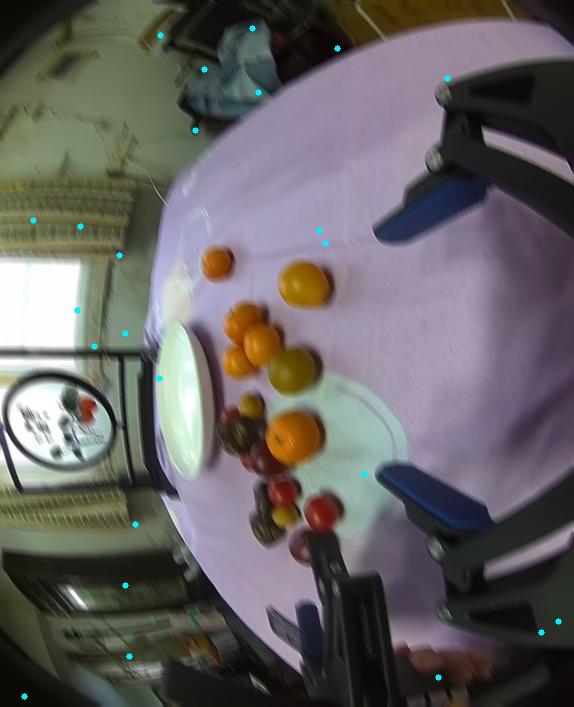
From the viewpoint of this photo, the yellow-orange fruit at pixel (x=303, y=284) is 20 cm away.
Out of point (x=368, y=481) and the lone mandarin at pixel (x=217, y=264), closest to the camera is point (x=368, y=481).
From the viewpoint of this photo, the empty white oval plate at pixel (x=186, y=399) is 44 cm away.
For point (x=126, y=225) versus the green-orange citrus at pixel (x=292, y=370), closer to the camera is the green-orange citrus at pixel (x=292, y=370).
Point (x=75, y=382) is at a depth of 40 cm.
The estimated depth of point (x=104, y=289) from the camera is 91 cm.
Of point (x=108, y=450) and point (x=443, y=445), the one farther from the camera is point (x=108, y=450).
